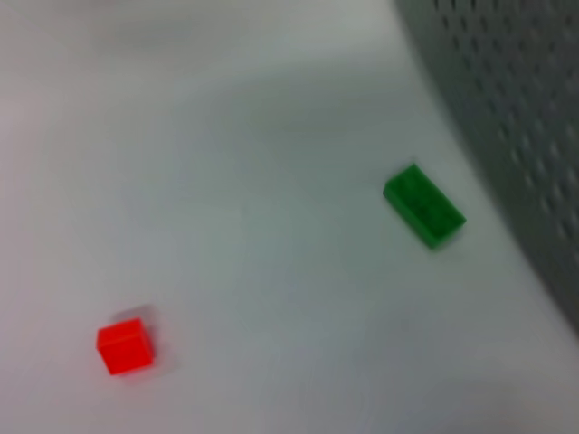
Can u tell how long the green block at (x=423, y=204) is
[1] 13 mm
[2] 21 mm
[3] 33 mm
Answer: 3
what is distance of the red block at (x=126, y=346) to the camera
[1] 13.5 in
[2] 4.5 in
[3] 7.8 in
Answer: 3
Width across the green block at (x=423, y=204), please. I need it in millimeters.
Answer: 19 mm
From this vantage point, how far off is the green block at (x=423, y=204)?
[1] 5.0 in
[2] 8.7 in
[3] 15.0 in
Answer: 2
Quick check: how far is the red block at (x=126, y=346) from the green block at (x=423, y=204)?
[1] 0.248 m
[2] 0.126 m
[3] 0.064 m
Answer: 2
